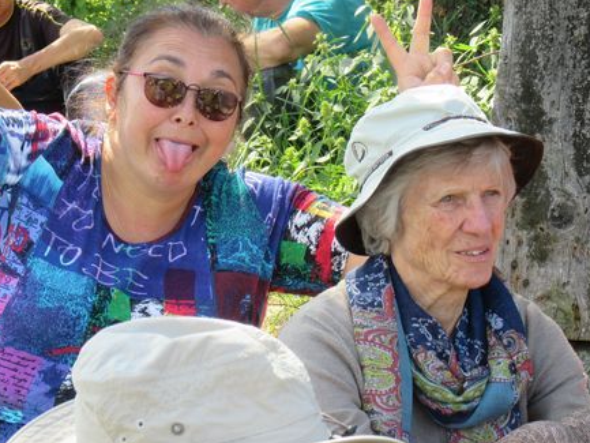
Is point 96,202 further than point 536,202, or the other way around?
point 536,202

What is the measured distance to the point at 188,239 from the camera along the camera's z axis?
3012mm

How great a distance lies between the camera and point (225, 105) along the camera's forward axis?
3.00 m

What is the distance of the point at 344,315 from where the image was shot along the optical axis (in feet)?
9.08

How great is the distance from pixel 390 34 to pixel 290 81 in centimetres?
255

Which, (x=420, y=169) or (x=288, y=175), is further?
(x=288, y=175)

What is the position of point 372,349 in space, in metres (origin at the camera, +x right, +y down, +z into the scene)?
(0.16, 0.26, 2.73)

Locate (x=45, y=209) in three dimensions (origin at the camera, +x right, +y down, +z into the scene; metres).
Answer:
(-0.55, -0.03, 2.93)

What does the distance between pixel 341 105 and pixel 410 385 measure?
2972 millimetres

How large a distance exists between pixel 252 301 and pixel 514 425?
0.64 m

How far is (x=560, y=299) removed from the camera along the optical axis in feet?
13.3

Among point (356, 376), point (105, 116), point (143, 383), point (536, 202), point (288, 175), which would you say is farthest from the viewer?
point (288, 175)

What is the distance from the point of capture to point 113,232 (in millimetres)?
2956

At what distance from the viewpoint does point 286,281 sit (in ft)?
10.3

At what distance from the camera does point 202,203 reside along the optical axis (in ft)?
10.1

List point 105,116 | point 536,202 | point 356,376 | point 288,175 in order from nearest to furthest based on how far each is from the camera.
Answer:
point 356,376
point 105,116
point 536,202
point 288,175

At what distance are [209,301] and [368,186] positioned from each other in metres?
0.45

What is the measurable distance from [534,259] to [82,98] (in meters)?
1.49

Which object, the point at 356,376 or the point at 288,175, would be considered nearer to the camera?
the point at 356,376

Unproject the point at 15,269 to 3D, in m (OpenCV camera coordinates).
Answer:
(-0.61, 0.10, 2.88)

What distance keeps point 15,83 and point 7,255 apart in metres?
4.45

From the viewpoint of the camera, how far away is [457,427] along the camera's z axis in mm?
2791

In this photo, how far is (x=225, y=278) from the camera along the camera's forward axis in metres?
3.00
